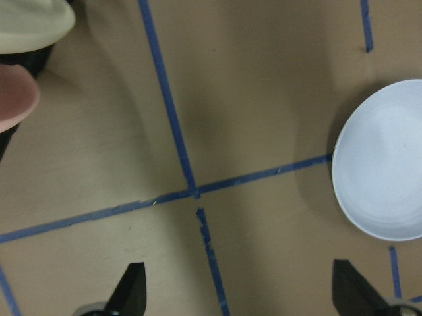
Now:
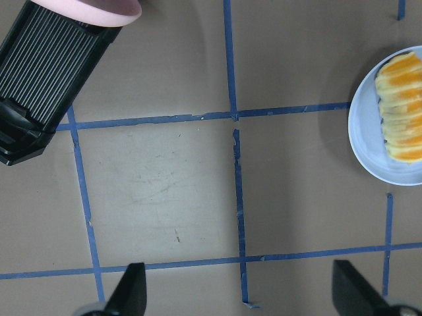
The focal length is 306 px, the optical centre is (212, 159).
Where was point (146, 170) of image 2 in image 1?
[94, 278]
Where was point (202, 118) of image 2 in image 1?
[155, 203]
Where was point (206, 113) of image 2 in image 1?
[159, 196]
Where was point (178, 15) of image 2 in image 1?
[100, 83]
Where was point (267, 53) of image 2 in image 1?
[221, 113]
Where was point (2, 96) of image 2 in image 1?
out of view
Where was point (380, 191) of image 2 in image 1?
[381, 246]
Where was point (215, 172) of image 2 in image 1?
[183, 263]
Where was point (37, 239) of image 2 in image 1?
out of view
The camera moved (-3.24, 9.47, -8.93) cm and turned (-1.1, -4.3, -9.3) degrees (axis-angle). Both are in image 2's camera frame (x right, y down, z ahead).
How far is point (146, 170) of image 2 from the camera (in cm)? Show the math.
Match in image 1: (94, 278)
Lens distortion: small
Without the rotation = (94, 278) rotated by (1.1, 4.3, 9.3) degrees = (104, 250)
Disparity in y = 250 − 170 = 80 px
Pixels from centre = 250 − 159 = 91 px
Depth = (focal length × move down − pixels from centre × move ahead) / disparity = (306 × 9.47 − 91 × (-8.93)) / 80 = (2897.82 − (-812.63)) / 80 = 3710.45 / 80 = 46.4 cm
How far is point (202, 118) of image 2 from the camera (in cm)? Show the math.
Match in image 1: (155, 203)
Lens distortion: small
Without the rotation = (155, 203) rotated by (1.1, 4.3, 9.3) degrees = (173, 189)
Disparity in y = 189 − 118 = 71 px
Pixels from centre = 189 − 159 = 30 px
Depth = (focal length × move down − pixels from centre × move ahead) / disparity = (306 × 9.47 − 30 × (-8.93)) / 71 = (2897.82 − (-267.9)) / 71 = 3165.72 / 71 = 44.6 cm
